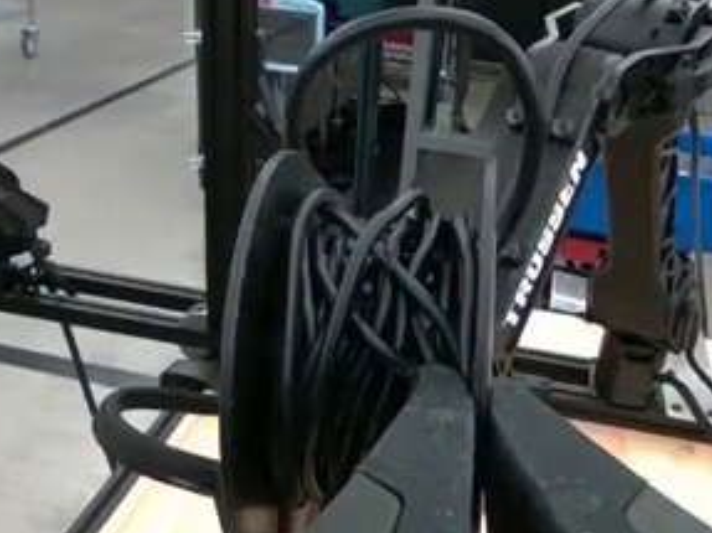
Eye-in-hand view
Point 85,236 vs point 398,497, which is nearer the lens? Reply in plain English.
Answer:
Looks like point 398,497.
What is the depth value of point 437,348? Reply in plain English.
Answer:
Its depth is about 0.123 meters.
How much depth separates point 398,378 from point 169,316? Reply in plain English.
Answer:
It's 0.655 meters deeper.
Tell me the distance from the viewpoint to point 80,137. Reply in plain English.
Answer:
It's about 3.423 meters away.
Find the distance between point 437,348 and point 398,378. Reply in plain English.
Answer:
Approximately 0.008 meters.
